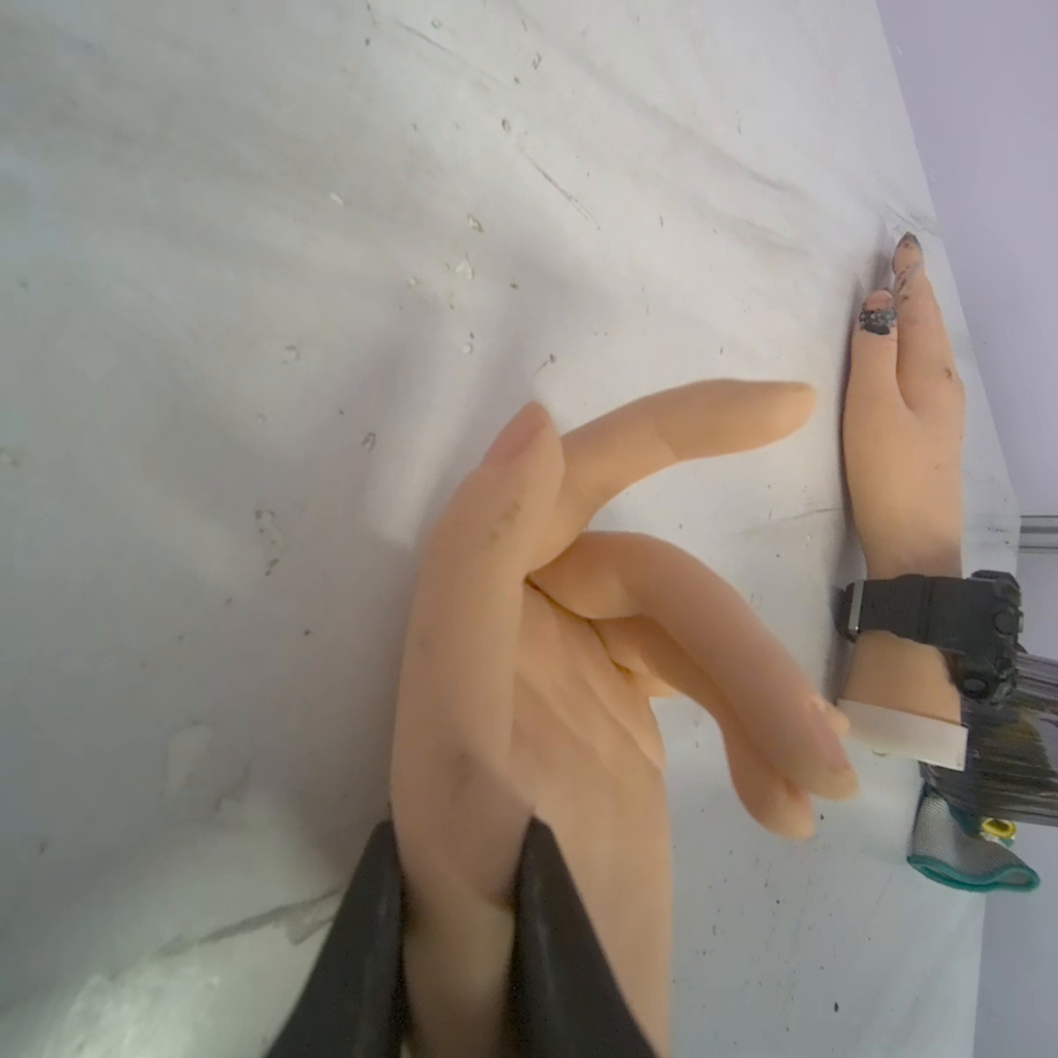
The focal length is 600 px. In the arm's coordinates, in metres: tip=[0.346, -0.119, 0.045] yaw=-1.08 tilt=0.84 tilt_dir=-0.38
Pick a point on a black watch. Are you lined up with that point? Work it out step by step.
Black watch: at (958, 614)
Where the gripper would land, going straight down: (363, 795)
Gap right in the picture ≈ 0.255 m
Gap up in the picture ≈ 0.017 m
Picture right, in the arm's axes = (cos(yaw), sin(yaw)) = (cos(-1.08), sin(-1.08)) = (0.471, -0.882)
Picture up, in the arm's axes = (-sin(yaw), cos(yaw)) = (0.882, 0.471)
Move = gap right × picture right + gap up × picture up = 0.255 × (0.471, -0.882) + 0.017 × (0.882, 0.471) = (0.135, -0.217) m
Target = tip + move = (0.346, -0.119) + (0.135, -0.217) = (0.481, -0.336) m
Length of the move = √(0.135² + (-0.217)²) = 0.256 m
Lined up (within 0.02 m)? 0.256 ≥ 0.02, so no
